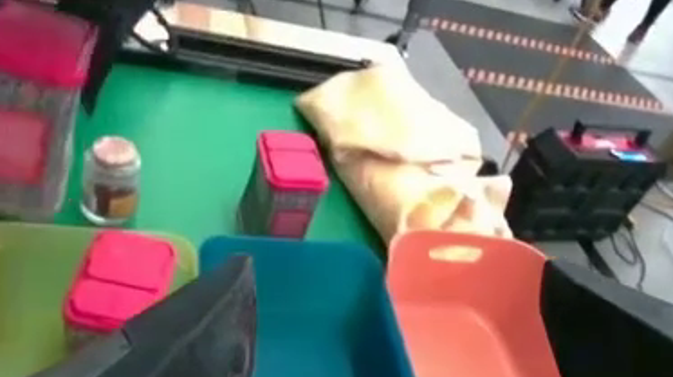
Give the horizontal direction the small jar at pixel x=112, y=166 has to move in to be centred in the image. right
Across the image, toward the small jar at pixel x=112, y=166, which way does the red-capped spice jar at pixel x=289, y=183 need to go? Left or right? left
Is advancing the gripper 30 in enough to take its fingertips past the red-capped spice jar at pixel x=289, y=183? yes
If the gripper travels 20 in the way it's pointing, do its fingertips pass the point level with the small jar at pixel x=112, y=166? yes
